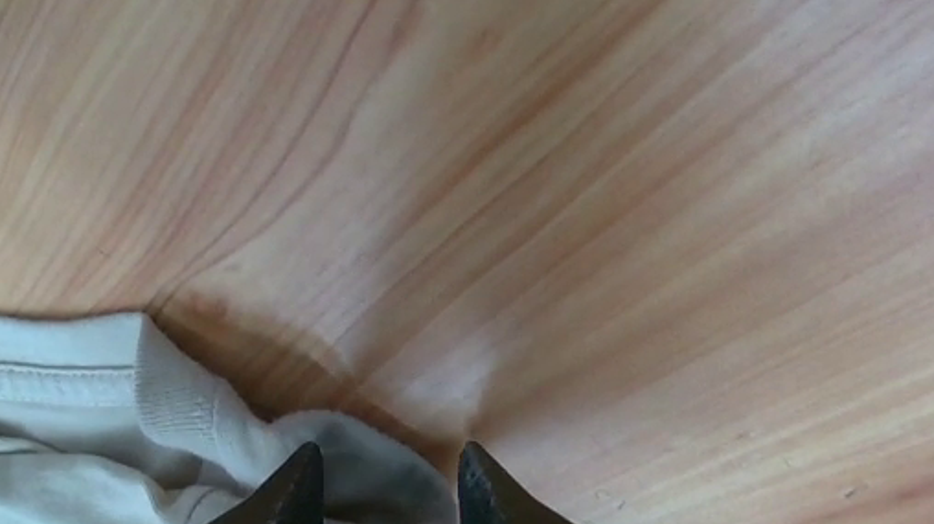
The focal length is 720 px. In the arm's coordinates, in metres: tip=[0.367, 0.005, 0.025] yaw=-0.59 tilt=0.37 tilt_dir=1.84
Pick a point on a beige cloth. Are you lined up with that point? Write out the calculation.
Beige cloth: at (43, 455)
Where the gripper would land: (397, 450)
Offset right in the image ≈ -0.096 m
Offset up in the image ≈ -0.023 m
Image right, in the arm's axes = (cos(yaw), sin(yaw)) = (cos(-0.59), sin(-0.59)) = (0.831, -0.556)
Image up, in the arm's axes = (-sin(yaw), cos(yaw)) = (0.556, 0.831)
Move = offset right × image right + offset up × image up = -0.096 × (0.831, -0.556) + (-0.023) × (0.556, 0.831) = (-0.093, 0.034) m
New position = tip + move = (0.367, 0.005) + (-0.093, 0.034) = (0.274, 0.039) m
Distance to move = √((-0.093)² + 0.034²) = 0.099 m
Lined up (within 0.02 m)? 0.099 ≥ 0.02, so no
